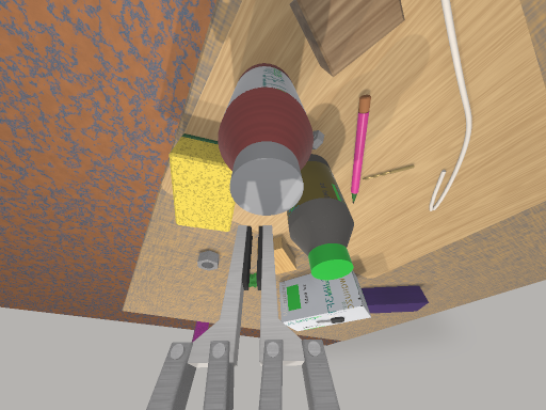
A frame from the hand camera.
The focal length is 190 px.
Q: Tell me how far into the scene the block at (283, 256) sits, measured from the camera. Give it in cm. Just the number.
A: 30.6
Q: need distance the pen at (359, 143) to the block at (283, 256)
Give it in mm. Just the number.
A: 195
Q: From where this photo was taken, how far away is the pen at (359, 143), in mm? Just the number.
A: 192
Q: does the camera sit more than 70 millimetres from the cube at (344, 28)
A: Yes.
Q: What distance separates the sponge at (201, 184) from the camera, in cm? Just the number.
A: 18.1
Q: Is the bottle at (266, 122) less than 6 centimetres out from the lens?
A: No.
